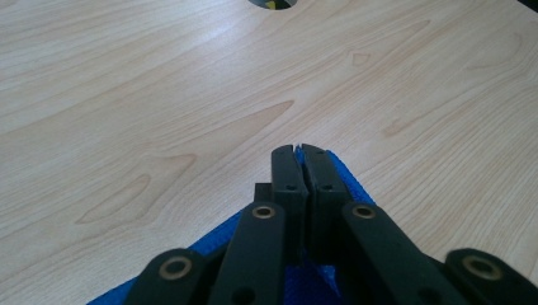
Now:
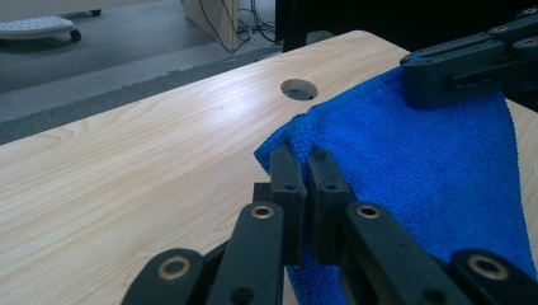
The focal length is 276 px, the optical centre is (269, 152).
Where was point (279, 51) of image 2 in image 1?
out of view
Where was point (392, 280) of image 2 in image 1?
on the gripper
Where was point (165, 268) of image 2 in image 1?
on the gripper
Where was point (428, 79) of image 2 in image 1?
moved
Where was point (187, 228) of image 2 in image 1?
[28, 215]
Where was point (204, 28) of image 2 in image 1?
out of view
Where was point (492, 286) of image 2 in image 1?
on the gripper
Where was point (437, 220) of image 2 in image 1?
out of view
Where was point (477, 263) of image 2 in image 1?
on the gripper
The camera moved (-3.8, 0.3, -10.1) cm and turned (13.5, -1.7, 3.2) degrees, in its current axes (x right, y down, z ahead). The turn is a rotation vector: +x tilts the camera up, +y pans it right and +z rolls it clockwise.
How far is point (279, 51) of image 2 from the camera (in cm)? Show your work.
Match in image 1: out of view, so can't triangulate
Depth ≈ 163.5 cm
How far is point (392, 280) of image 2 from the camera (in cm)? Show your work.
Match in image 1: it moves with the camera, so can't triangulate
Depth ≈ 4.8 cm
